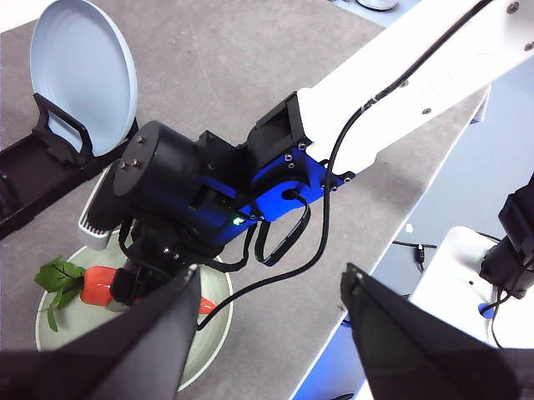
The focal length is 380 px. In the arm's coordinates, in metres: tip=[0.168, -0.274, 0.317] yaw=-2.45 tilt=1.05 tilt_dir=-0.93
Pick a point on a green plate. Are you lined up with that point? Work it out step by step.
Green plate: pixel (209, 345)
Spot straight below the gripper: below the picture
Gap right in the picture ≈ -0.044 m
Gap up in the picture ≈ 0.074 m
Picture right, in the arm's axes = (cos(yaw), sin(yaw)) = (cos(-2.45), sin(-2.45)) = (-0.770, -0.638)
Picture up, in the arm's axes = (-sin(yaw), cos(yaw)) = (0.638, -0.770)
Move = gap right × picture right + gap up × picture up = -0.044 × (-0.770, -0.638) + 0.074 × (0.638, -0.770) = (0.081, -0.029) m
New position = tip + move = (0.168, -0.274) + (0.081, -0.029) = (0.249, -0.303) m
Distance to move = √(0.081² + (-0.029)²) = 0.086 m
Lined up (within 0.02 m)? 0.086 ≥ 0.02, so no
